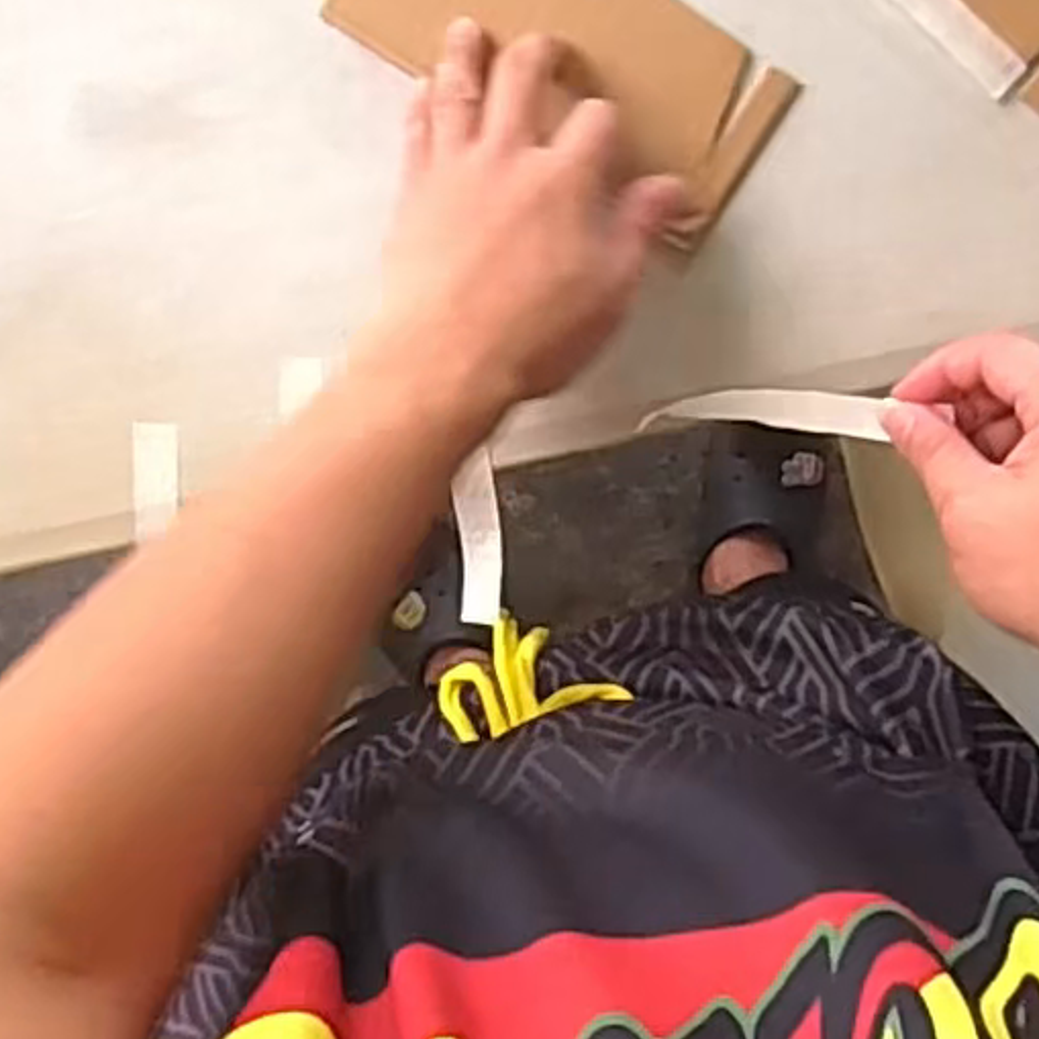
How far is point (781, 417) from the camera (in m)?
0.503
